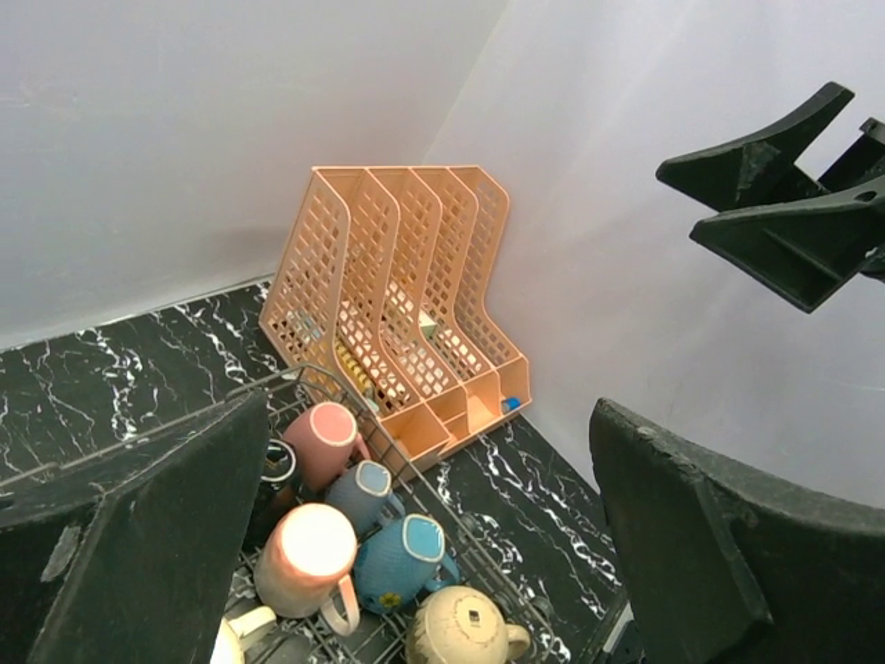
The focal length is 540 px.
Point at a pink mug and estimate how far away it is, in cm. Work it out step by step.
Location: (324, 436)
Edges: (308, 410), (340, 473)
Size in the image = √((340 - 308)² + (473 - 410)²) = 71 px
True size ≈ 8.2 cm
Distance from the camera = focal length × true size / size in the image = 540 × 8.2 / 71 = 62.4 cm
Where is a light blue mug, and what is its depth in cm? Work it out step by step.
Location: (361, 494)
Edges: (349, 469), (374, 523)
Size in the image = √((374 - 349)² + (523 - 469)²) = 60 px
True size ≈ 6.7 cm
Distance from the camera = focal length × true size / size in the image = 540 × 6.7 / 60 = 60.3 cm
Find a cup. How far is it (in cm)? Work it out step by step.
Location: (306, 560)
Edges: (306, 504), (306, 616)
Size in the image = 616 - 504 = 112 px
True size ≈ 11.2 cm
Distance from the camera = focal length × true size / size in the image = 540 × 11.2 / 112 = 54.0 cm
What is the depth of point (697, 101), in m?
0.681
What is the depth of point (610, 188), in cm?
77.9
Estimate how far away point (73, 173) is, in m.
0.555
